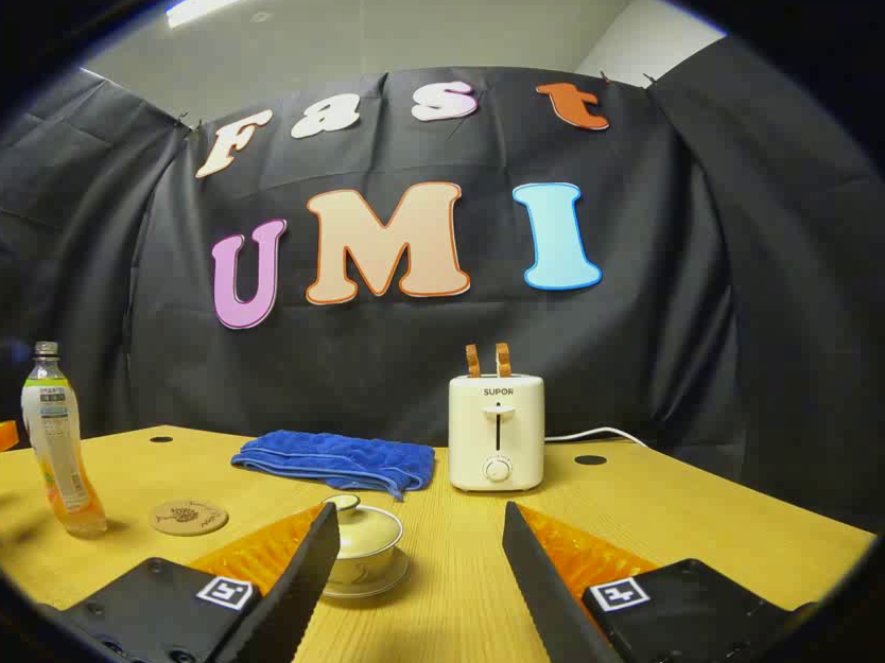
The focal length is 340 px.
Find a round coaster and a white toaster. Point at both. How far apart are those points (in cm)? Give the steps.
Round coaster: at (185, 516), depth ≈ 28.0 cm
White toaster: at (496, 418), depth ≈ 41.8 cm
Gap in the image plane ≈ 38.3 cm
Depth gap = 41.8 − 28.0 = 13.8 cm
Straight-line distance = √(gap in the image plane² + depth gap²) = √(38.3² + 13.8²) = 40.7 cm
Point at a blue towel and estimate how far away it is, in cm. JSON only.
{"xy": [382, 466], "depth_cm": 48.8}
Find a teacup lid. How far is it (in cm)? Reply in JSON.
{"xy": [368, 526], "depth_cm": 21.0}
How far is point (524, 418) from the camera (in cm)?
41.2
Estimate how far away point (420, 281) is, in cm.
74.1
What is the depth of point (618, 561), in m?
0.082
